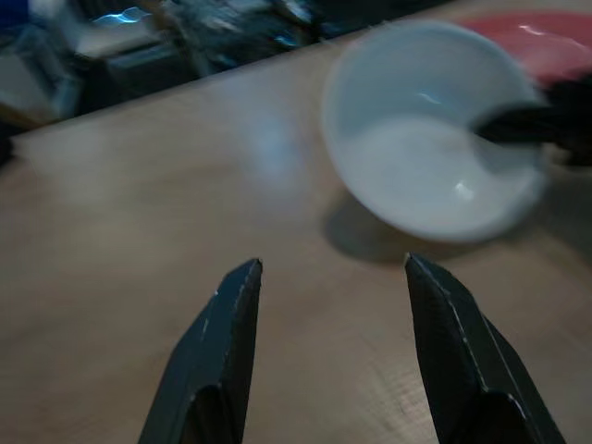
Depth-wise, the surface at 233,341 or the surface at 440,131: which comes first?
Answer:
the surface at 233,341
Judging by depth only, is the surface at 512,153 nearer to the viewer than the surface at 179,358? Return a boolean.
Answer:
false
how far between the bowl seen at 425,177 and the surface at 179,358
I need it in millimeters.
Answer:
221 mm
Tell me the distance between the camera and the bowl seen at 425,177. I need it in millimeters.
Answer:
254 mm
